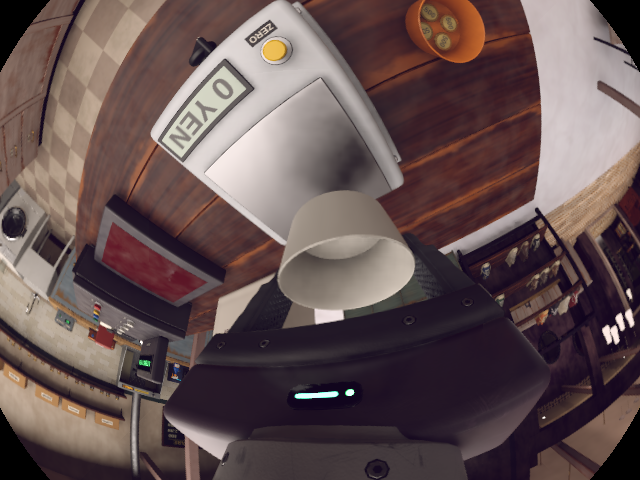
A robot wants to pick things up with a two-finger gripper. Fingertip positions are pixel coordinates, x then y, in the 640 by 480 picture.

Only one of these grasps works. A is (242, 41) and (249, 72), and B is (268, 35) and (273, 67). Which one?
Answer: B

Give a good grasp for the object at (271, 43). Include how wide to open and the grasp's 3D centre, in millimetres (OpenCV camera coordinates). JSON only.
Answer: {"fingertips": [[269, 72], [283, 28]], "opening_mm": 39, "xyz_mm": [-33, -145, 119]}

